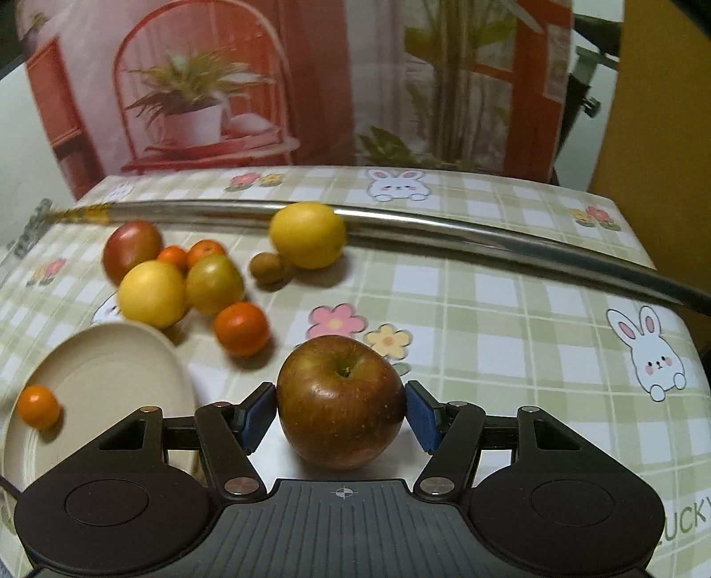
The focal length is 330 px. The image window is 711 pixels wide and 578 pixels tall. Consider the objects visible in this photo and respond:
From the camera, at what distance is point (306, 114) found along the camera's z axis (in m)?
0.534

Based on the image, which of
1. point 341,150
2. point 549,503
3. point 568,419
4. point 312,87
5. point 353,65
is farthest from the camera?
point 341,150

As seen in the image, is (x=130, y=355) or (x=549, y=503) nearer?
(x=549, y=503)

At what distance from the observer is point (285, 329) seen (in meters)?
0.235

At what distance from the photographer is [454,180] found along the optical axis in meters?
0.366

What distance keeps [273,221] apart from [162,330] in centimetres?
12.7

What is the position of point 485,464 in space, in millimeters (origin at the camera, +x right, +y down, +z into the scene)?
(77, 82, 152)

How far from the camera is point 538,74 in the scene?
14.81 inches

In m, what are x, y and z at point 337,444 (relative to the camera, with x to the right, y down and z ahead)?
(-0.002, 0.050, 0.118)

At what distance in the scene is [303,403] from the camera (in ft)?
0.400

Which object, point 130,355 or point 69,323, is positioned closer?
point 130,355

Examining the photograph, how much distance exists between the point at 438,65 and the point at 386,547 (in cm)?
59.8

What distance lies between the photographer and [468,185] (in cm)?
35.6

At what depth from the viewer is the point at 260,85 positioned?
490mm

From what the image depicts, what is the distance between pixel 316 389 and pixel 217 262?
145 mm

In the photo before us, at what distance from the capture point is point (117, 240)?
0.245 meters

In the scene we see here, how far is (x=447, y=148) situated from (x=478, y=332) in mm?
451

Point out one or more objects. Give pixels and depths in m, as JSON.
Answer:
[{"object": "plate", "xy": [101, 377], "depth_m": 0.208}, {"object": "pole", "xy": [445, 231], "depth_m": 0.255}, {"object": "worktop", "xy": [510, 321], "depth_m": 0.221}, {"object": "apple", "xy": [340, 407], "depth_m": 0.119}]
